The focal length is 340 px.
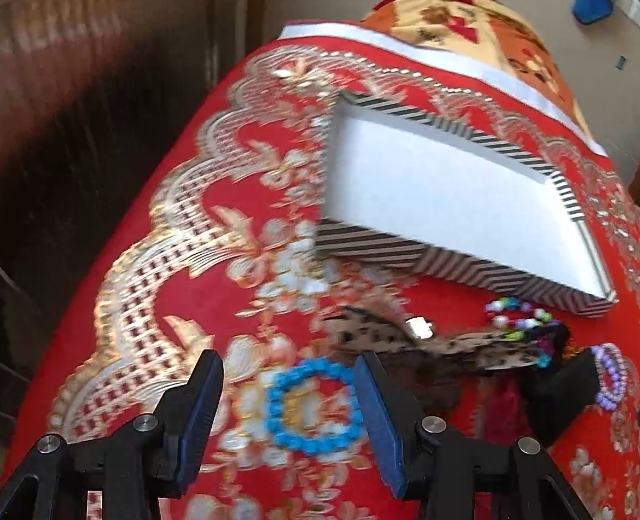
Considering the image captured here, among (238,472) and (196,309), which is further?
(196,309)

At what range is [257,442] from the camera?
0.171 m

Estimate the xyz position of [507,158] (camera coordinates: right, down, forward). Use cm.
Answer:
(25.7, -14.0, 39.5)

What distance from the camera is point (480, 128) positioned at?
45.3cm

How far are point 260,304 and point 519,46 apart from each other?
829mm

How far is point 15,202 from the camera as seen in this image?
216 millimetres

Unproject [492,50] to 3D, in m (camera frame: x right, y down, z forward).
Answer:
(0.350, -0.415, 0.509)

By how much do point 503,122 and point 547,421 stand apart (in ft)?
1.527

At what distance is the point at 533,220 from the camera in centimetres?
34.8

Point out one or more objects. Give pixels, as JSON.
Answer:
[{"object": "blue bead bracelet", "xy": [311, 407]}]

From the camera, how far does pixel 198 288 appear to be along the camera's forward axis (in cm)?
22.2

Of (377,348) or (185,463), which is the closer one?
(185,463)

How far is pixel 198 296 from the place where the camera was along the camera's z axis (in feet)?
0.718

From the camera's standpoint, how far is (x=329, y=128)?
32.4cm

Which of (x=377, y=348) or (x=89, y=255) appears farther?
(x=89, y=255)

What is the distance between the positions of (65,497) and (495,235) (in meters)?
0.365

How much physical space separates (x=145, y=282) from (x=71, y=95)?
0.805 ft

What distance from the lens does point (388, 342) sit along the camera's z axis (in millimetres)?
198
